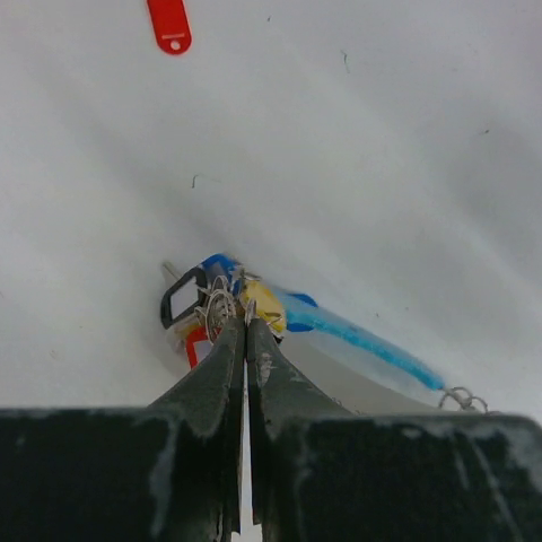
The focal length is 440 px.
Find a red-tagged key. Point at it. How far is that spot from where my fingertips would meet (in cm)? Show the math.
Where the fingertips would meet: at (246, 327), depth ~ 14.9 cm
Red-tagged key: at (169, 19), depth ~ 27.0 cm
Ahead = object depth - fingertip depth = 27.0 - 14.9 = 12.1 cm
Right of the fingertips ~ -4.9 cm
Down from the fingertips ~ -17.4 cm
Distance = sqrt(ahead**2 + right**2 + down**2) = sqrt(12.1**2 + (-4.9)**2 + (-17.4)**2) = 21.8 cm
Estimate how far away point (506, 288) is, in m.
0.290
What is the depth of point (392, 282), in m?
0.274
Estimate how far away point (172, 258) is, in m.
0.250
